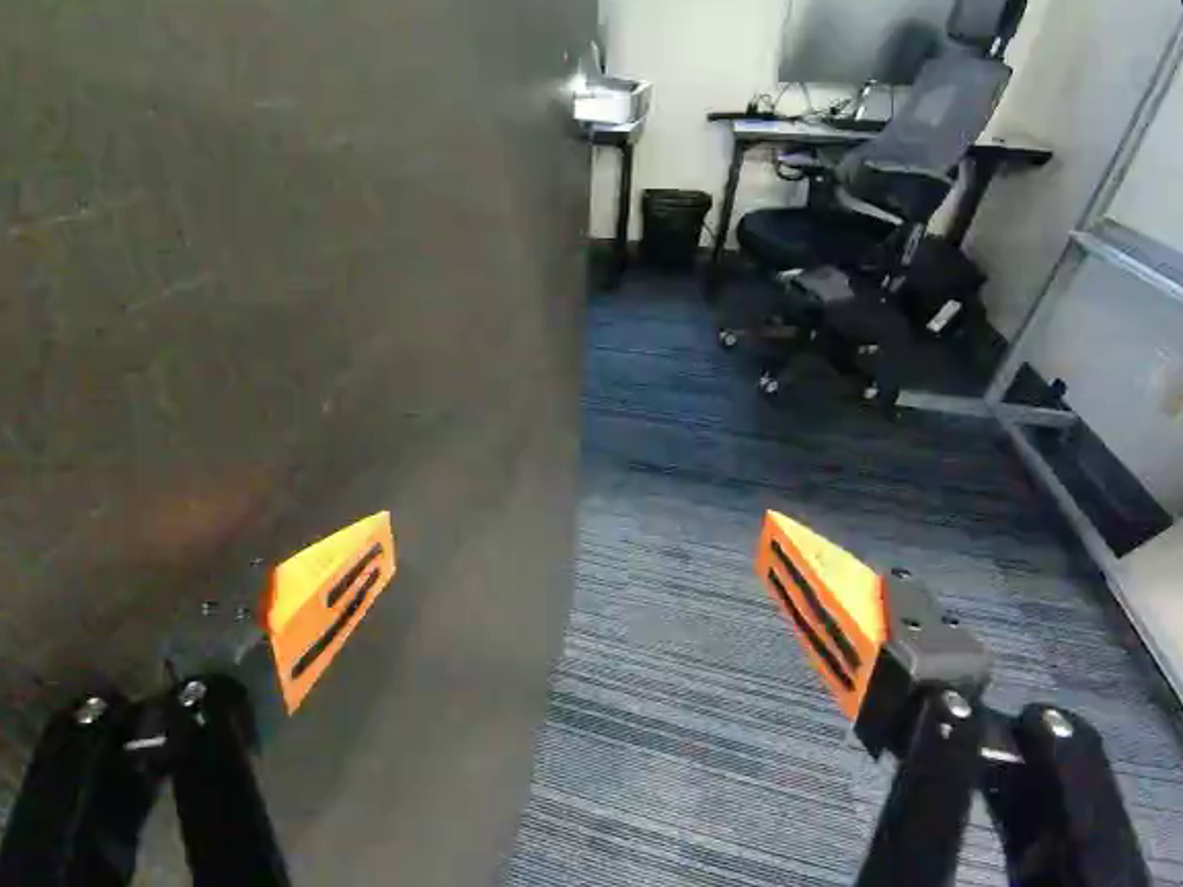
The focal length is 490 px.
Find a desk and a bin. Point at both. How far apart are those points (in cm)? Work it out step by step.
Desk: at (773, 134), depth ≈ 209.9 cm
Bin: at (676, 226), depth ≈ 265.1 cm
Offset across the image ≈ 34.7 cm
Depth offset = 265.1 - 209.9 = 55.2 cm
Straight-line distance = sqrt(offset across the image^2 + depth offset^2) = sqrt(34.7^2 + 55.2^2) = 65.2 cm
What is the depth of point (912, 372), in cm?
197.9
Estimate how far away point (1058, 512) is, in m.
1.38
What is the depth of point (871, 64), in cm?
212.0
